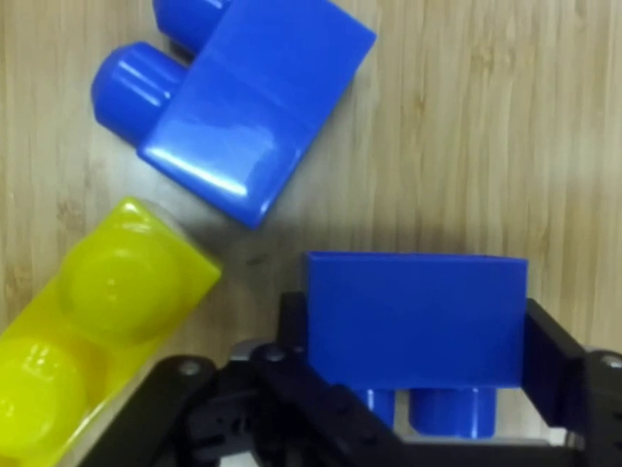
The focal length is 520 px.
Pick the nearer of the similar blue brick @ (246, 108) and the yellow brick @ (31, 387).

the yellow brick

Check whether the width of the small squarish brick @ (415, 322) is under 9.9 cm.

yep

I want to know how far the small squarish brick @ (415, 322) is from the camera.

5.5 in

